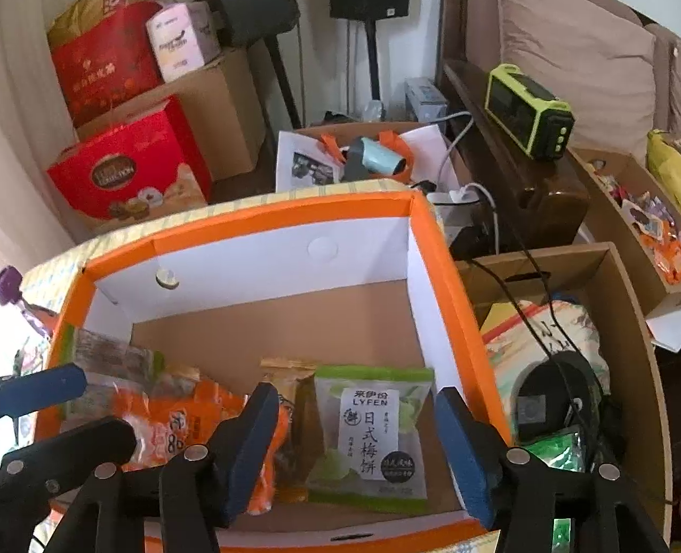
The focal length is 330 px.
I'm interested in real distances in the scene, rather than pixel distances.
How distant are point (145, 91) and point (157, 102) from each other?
6.5cm

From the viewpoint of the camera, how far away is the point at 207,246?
0.21 m

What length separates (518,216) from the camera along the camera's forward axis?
0.37m

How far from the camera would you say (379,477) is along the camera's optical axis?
0.464 feet

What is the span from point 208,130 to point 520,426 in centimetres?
71.8

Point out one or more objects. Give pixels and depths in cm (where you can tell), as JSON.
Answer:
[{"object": "sofa", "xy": [578, 47]}, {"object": "green-and-white packet", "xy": [371, 441], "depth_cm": 15.1}, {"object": "open cardboard box", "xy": [631, 324], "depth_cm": 25.8}, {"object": "green radio", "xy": [530, 111], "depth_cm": 32.2}]

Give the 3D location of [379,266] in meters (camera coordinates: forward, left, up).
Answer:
(0.226, -0.027, 0.007)

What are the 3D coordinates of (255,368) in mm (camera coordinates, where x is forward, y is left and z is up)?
(205, 56, -60)

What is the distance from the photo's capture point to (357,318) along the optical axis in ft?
0.72

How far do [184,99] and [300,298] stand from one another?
1.753 ft

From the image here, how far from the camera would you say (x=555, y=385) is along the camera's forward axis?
30.3 cm

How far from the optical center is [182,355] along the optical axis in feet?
0.71

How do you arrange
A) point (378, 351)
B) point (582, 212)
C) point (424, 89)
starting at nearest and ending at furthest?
point (378, 351) → point (582, 212) → point (424, 89)

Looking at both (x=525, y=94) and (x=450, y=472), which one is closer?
(x=450, y=472)

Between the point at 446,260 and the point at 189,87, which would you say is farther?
the point at 189,87

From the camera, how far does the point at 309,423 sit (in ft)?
0.53

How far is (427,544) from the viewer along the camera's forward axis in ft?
0.26

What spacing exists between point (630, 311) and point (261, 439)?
0.39m
